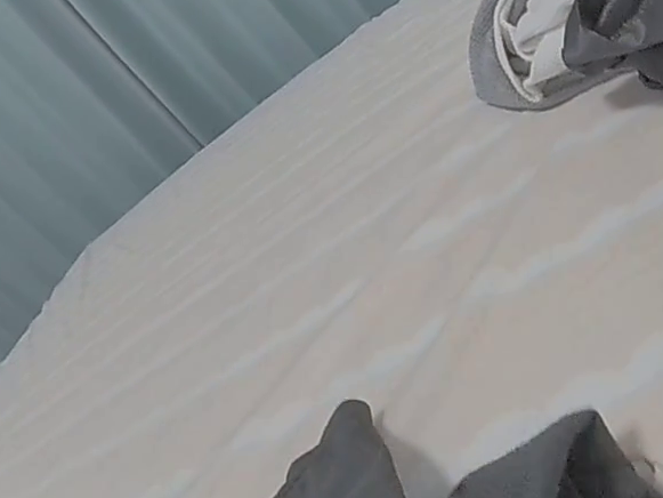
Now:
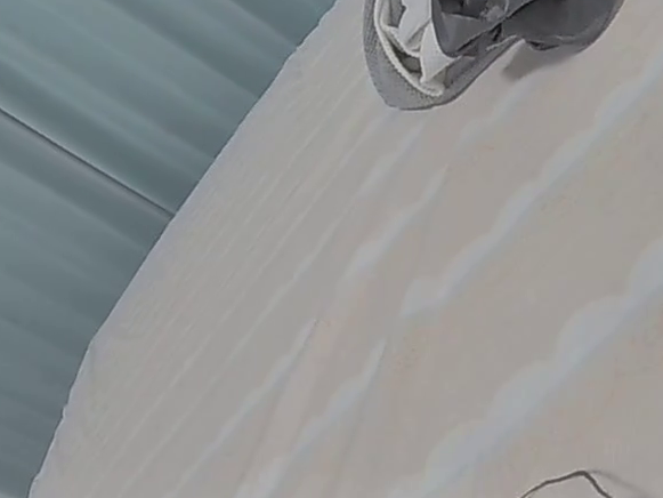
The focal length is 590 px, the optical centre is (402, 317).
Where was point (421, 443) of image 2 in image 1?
[470, 419]
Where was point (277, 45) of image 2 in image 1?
[351, 10]
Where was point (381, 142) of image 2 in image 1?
[462, 129]
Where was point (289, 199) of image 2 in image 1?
[346, 159]
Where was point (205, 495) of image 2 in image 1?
[206, 421]
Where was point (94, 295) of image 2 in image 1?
[101, 203]
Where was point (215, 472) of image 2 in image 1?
[221, 401]
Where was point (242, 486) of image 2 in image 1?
[252, 420]
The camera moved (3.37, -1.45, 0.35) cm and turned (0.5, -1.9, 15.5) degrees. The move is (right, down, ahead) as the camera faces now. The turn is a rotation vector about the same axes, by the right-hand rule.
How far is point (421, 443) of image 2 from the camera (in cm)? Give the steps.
Same point in image 1: (470, 419)
Lens distortion: small
Without the rotation = (470, 419) rotated by (-0.5, 1.9, -15.5) degrees = (515, 400)
Disparity in x = 515 − 421 = 94 px
Pixels from centre = 515 − 402 = 113 px
Depth = (focal length × move right − pixels from centre × move ahead) / disparity = (590 × 3.37 − 113 × 0.35) / 94 = (1988.3 − 39.55) / 94 = 1948.75 / 94 = 20.7 cm
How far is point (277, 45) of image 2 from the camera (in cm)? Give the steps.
Same point in image 1: (351, 10)
Lens distortion: too large to triangulate
Depth ≈ 139.2 cm
